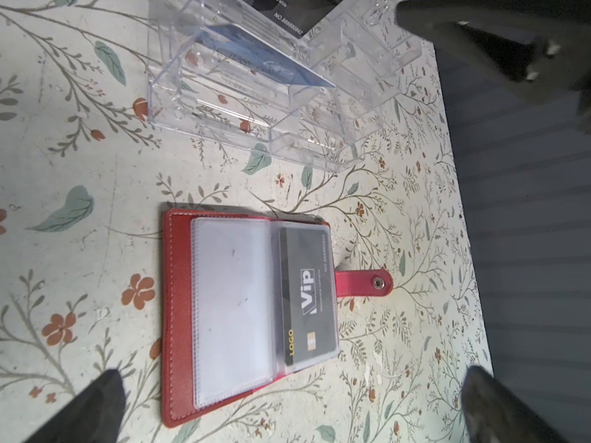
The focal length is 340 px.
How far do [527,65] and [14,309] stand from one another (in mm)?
228

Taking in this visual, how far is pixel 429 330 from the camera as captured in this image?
0.461 m

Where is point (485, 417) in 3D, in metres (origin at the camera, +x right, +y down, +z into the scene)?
(0.046, 0.044, 0.088)

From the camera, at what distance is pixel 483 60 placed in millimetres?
145

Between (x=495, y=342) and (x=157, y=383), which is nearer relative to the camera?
(x=157, y=383)

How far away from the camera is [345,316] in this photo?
316 millimetres

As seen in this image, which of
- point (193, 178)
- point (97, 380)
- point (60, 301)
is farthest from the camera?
point (193, 178)

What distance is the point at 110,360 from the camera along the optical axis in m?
0.163

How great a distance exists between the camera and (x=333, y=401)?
288 millimetres

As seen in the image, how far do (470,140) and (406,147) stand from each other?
314 millimetres

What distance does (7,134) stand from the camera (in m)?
0.140

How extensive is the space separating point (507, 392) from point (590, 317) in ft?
2.314

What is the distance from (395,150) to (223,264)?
0.336m

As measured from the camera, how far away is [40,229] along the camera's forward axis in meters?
0.146

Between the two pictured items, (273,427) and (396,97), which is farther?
(396,97)

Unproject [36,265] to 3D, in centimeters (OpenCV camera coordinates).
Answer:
(-11.0, 1.7, 14.4)

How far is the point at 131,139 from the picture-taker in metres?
0.181

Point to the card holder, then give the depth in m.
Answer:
[221,308], 0.201 m
